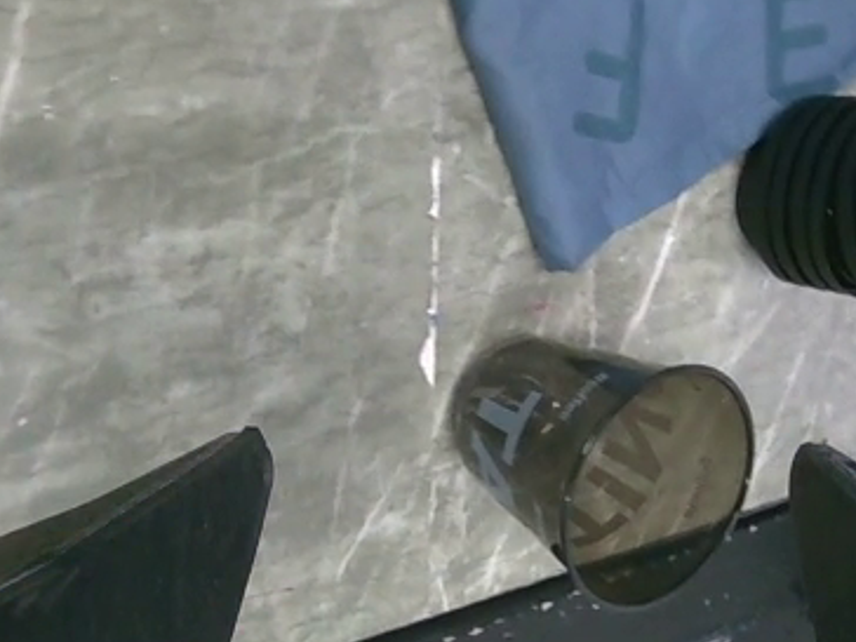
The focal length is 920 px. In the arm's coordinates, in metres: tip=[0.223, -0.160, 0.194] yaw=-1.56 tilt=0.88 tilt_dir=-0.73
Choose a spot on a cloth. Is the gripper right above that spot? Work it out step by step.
Cloth: pixel (636, 50)
Going straight down, the gripper lands at: (172, 271)
Offset right in the picture ≈ 0.180 m
Offset up in the picture ≈ 0.071 m
Picture right, in the arm's axes = (cos(yaw), sin(yaw)) = (cos(-1.56), sin(-1.56)) = (0.011, -1.000)
Picture up, in the arm's axes = (-sin(yaw), cos(yaw)) = (1.000, 0.011)
Move = offset right × picture right + offset up × picture up = 0.180 × (0.011, -1.000) + 0.071 × (1.000, 0.011) = (0.073, -0.179) m
Goal = tip + move = (0.223, -0.160) + (0.073, -0.179) = (0.296, -0.339) m
Distance to move = √(0.073² + (-0.179)²) = 0.193 m
Lined up (within 0.02 m)? 0.193 ≥ 0.02, so no
